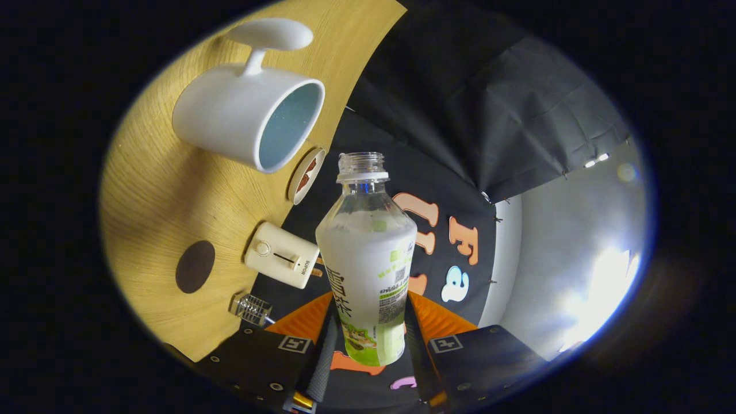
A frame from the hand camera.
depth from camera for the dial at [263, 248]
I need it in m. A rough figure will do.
Somewhere near 0.31 m.
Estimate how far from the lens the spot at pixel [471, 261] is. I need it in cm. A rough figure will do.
It's about 94 cm away.
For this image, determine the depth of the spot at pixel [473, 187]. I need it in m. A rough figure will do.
The camera is 1.18 m from the spot at pixel [473, 187].
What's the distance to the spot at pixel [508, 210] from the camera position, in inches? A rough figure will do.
Roughly 77 in from the viewpoint.
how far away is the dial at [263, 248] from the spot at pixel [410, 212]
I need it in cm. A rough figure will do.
Roughly 64 cm.
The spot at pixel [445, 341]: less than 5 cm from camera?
no
